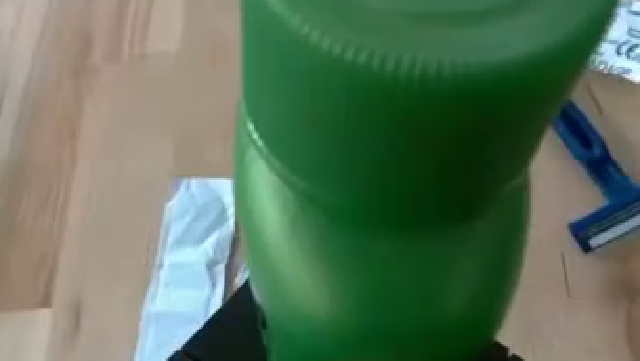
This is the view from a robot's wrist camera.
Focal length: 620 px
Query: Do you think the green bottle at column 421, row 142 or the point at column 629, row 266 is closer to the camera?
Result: green bottle at column 421, row 142
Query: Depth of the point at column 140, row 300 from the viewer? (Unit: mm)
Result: 219
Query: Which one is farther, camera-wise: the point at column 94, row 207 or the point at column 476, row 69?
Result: point at column 94, row 207
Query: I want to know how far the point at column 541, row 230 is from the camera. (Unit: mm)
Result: 209
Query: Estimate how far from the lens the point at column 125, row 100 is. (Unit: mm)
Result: 271
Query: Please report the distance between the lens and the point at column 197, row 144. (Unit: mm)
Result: 252
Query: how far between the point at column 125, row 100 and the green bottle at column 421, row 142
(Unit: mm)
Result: 254
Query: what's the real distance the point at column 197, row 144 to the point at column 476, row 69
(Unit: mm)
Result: 226
